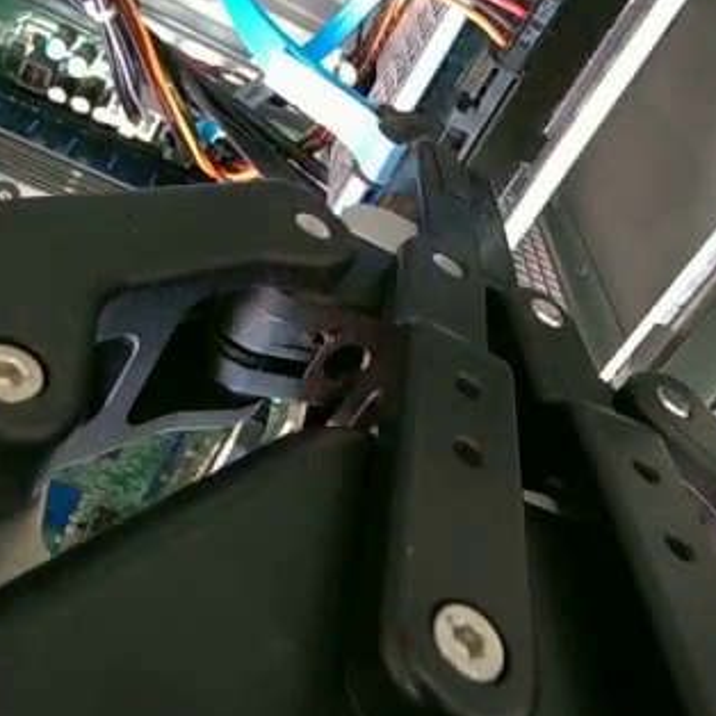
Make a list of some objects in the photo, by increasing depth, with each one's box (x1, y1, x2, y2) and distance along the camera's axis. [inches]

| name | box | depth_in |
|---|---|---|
| black cable bundle | [171, 59, 328, 192] | 11.8 |
| green circuit board | [46, 431, 228, 554] | 17.8 |

